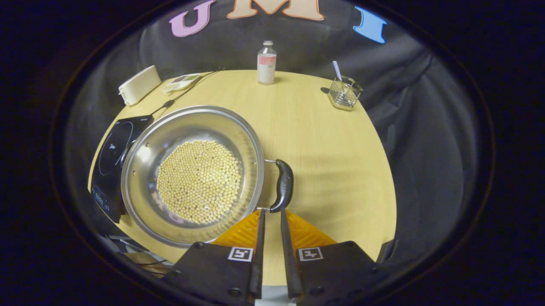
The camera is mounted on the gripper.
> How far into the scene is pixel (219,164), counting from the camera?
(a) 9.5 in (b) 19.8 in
(a) 9.5 in
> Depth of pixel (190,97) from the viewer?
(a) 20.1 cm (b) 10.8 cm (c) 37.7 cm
(c) 37.7 cm
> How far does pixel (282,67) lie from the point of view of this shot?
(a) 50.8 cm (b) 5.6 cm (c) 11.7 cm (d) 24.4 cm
(a) 50.8 cm
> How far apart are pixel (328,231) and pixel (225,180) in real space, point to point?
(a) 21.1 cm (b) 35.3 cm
(a) 21.1 cm
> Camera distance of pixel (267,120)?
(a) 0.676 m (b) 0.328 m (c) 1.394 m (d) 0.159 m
(b) 0.328 m
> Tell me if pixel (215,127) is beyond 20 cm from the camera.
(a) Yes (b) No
(a) Yes
